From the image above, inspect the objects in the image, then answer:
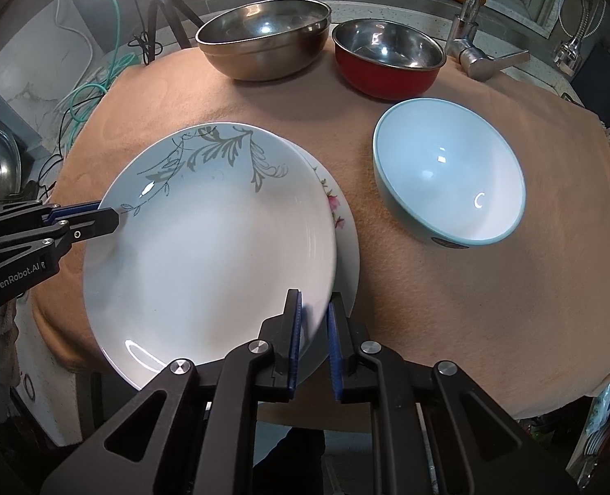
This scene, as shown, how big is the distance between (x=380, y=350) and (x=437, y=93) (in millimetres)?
271

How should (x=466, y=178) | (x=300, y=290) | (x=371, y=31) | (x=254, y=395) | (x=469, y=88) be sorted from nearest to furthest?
(x=254, y=395) → (x=300, y=290) → (x=466, y=178) → (x=371, y=31) → (x=469, y=88)

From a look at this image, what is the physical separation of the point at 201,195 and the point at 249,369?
143 millimetres

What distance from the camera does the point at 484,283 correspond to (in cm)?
15.9

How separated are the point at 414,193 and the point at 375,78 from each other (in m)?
0.11

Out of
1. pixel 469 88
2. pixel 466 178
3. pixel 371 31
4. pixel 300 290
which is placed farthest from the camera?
pixel 469 88

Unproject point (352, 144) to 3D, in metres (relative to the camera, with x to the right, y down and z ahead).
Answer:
(0.040, -0.086, 0.197)

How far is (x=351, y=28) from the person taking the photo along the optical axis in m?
0.18

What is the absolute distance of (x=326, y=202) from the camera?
12.4 cm

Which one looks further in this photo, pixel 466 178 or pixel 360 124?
pixel 360 124

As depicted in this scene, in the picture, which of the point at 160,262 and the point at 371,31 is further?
the point at 371,31

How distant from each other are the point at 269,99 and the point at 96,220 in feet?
0.63

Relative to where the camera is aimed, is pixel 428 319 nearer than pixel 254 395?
No

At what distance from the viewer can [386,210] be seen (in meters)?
0.18

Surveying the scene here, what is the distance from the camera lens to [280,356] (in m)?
0.08

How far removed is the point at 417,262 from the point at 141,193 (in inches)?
8.44

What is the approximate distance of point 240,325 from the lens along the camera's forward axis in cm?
14.8

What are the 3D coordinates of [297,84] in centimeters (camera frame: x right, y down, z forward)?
(-0.9, -16.9, 22.3)

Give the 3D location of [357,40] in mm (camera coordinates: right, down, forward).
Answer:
(54, -213, 192)

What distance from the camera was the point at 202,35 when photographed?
182 millimetres

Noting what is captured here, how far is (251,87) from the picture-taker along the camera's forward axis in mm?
229

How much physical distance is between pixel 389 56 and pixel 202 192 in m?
0.23

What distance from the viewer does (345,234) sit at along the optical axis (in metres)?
0.15
